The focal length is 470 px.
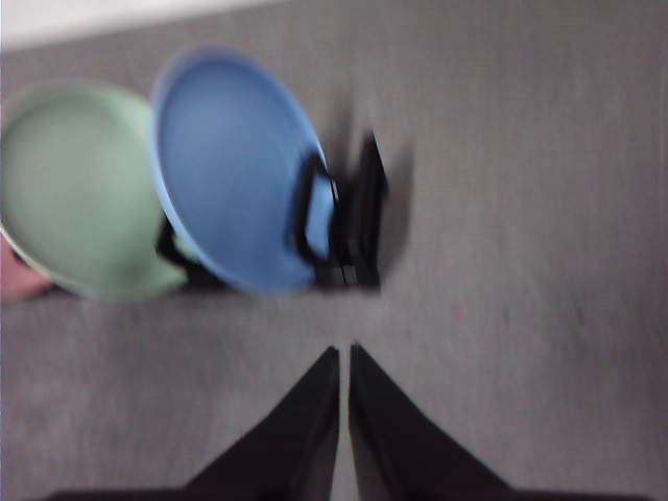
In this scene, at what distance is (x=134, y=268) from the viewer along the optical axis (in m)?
0.422

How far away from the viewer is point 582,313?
0.354 m

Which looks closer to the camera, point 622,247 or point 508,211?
point 622,247

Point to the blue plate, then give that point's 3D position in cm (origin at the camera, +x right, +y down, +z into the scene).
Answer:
[235,168], at (-8.8, -6.6, 38.6)

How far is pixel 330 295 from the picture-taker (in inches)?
16.36

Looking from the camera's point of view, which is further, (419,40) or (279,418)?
(419,40)

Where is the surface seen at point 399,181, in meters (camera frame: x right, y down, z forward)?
(0.055, -0.066, 0.458)

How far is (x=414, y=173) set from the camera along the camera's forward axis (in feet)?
1.500

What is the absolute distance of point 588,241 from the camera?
14.97 inches

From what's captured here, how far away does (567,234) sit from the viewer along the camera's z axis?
388 mm

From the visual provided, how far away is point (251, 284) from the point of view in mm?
340

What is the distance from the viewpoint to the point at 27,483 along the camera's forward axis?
0.395m

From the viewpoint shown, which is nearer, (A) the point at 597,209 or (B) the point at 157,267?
(A) the point at 597,209

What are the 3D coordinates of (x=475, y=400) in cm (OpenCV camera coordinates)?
(9.7, 11.0, 34.3)

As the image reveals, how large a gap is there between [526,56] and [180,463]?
505 millimetres

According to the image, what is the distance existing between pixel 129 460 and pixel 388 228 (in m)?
0.292

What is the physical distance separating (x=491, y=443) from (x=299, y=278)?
190mm

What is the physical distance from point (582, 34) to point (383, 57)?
21.0cm
